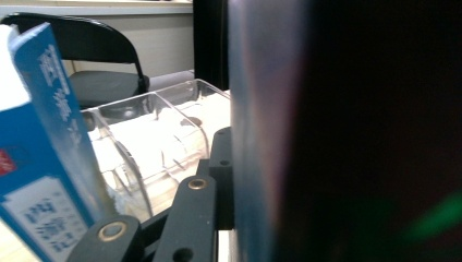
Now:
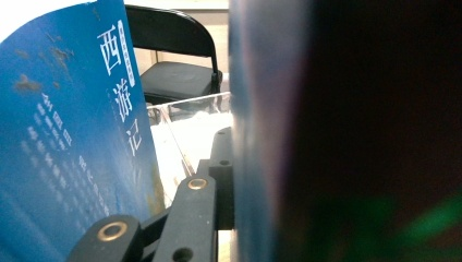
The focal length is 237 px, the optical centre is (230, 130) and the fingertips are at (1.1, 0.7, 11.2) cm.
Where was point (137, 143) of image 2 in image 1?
[78, 139]
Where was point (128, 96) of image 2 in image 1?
[65, 102]
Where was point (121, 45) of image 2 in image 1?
[55, 63]
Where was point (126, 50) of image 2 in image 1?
[60, 67]
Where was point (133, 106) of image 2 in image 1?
[71, 109]
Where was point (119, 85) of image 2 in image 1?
[57, 93]
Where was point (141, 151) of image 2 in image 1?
[82, 145]
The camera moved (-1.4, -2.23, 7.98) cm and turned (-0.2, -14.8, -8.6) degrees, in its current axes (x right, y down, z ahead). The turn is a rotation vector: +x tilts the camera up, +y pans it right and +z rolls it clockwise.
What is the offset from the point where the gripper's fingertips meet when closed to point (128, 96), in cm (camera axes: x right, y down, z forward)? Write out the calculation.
Match in image 1: (65, 102)
Lens distortion: small
Without the rotation = (65, 102) rotated by (0.2, 14.8, 8.6) degrees = (148, 88)
Disparity in x = 148 − 128 = 20 px
Pixels from centre = 148 − 230 = -82 px
Depth = (focal length × move right − pixels from centre × move ahead) / disparity = (237 × (-1.4) − (-82) × 7.98) / 20 = (-331.8 − (-654.36)) / 20 = 322.56 / 20 = 16.1 cm
Right of the camera = (x − centre x) × depth / focal length = (128 − 230) × 16.1 / 237 = -6.9 cm
Down from the camera = (y − centre y) × depth / focal length = (96 − 130) × 16.1 / 237 = -2.3 cm
Offset = (right, down, depth) − fingertips = (-6.9, -2.3, 16.1) − (1.1, 0.7, 11.2) = (-8.0, -3.0, 4.9) cm
Is that point where the fingertips would close? no
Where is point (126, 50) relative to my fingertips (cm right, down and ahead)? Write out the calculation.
Match in image 1: (60, 67)
Lens distortion: small, but the point shifts too little to triangulate reliably
Depth ≈ 16.7 cm
Right of the camera = (x − centre x) × depth / focal length = (126 − 230) × 16.7 / 237 = -7.3 cm
Down from the camera = (y − centre y) × depth / focal length = (50 − 130) × 16.7 / 237 = -5.6 cm
Offset = (right, down, depth) − fingertips = (-7.3, -5.6, 16.7) − (1.1, 0.7, 11.2) = (-8.4, -6.3, 5.5) cm
Is that point where the fingertips would close? no
